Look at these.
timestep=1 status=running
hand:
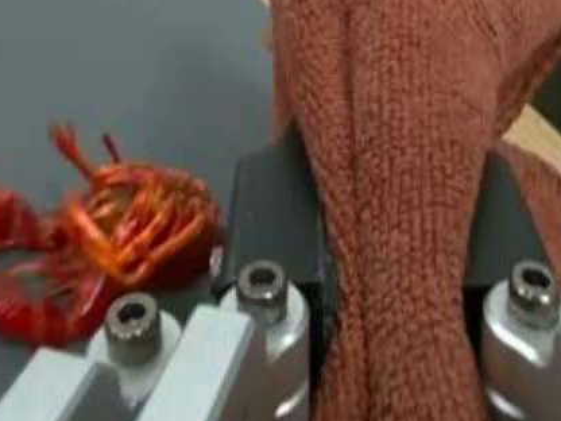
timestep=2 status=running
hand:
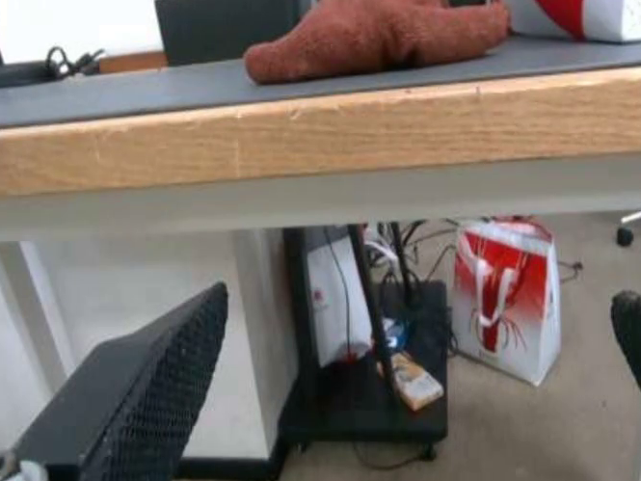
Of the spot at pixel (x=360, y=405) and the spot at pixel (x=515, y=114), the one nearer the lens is the spot at pixel (x=515, y=114).
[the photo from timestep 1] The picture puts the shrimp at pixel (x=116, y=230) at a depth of 18.7 cm.
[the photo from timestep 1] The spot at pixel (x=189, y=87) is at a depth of 28.8 cm.
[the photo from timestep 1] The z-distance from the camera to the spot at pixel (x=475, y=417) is 8.6 cm.
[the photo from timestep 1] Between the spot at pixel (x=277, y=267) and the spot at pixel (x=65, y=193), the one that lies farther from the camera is the spot at pixel (x=65, y=193).
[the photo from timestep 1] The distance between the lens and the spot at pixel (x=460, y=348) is 9.0 cm.
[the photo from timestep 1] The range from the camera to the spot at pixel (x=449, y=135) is 10.4 cm.
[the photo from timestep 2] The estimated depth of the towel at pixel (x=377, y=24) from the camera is 24.9 cm.
